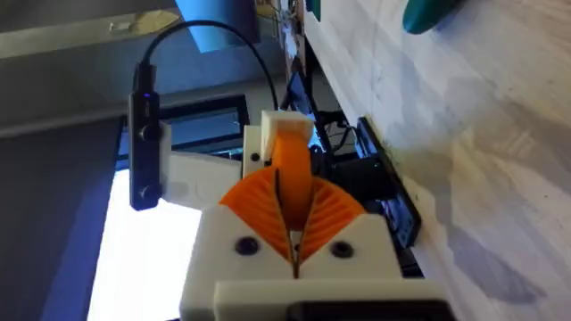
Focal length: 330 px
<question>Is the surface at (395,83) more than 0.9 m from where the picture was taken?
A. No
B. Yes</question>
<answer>A</answer>
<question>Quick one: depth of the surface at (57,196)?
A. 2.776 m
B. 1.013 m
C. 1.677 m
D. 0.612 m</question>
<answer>A</answer>
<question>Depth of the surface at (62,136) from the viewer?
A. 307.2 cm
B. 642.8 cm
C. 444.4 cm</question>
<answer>A</answer>
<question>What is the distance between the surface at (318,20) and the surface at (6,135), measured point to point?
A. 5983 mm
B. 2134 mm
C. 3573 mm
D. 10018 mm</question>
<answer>C</answer>
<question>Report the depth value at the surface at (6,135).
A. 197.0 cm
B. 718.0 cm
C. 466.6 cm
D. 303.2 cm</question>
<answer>D</answer>
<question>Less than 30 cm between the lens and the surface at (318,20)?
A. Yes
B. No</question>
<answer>B</answer>
